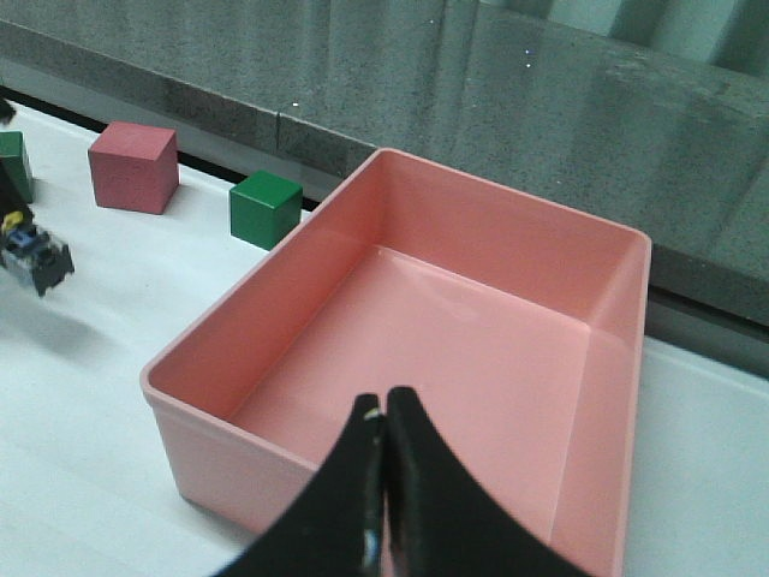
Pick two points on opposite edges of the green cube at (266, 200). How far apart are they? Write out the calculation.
Actual size: about 6.7 cm
Endpoints: (250, 242), (276, 176)
Size in the image = sqrt((276 - 250)^2 + (242 - 176)^2) = 71 px
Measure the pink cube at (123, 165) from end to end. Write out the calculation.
Actual size: about 8.1 cm
Endpoints: (89, 161), (178, 173)
Size in the image = sqrt((178 - 89)^2 + (173 - 161)^2) = 90 px
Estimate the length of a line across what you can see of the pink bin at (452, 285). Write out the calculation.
Actual size: about 25.7 cm
Endpoints: (193, 323), (638, 381)
Size in the image = sqrt((638 - 193)^2 + (381 - 323)^2) = 449 px
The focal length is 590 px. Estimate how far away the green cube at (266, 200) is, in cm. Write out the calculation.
Distance from the camera = focal length * actual size / size in the image = 590 * 6.7 / 71 = 55.7 cm
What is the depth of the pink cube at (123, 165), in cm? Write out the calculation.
Distance from the camera = focal length * actual size / size in the image = 590 * 8.1 / 90 = 53.1 cm
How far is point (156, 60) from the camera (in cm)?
61.0
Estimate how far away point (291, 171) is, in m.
0.60
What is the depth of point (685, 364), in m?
0.52
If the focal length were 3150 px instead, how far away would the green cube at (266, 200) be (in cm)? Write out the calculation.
Distance from the camera = focal length * actual size / size in the image = 3150 * 6.7 / 71 = 297.3 cm
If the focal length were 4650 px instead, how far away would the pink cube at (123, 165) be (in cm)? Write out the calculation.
Distance from the camera = focal length * actual size / size in the image = 4650 * 8.1 / 90 = 418.5 cm
